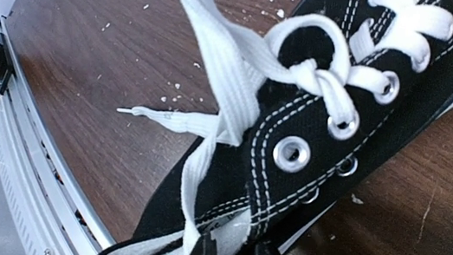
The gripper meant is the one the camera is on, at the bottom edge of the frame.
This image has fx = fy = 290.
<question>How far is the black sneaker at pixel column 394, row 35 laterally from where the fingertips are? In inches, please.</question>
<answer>right: 1.9in</answer>
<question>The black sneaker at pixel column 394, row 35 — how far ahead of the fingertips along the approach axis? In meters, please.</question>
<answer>0.016m</answer>
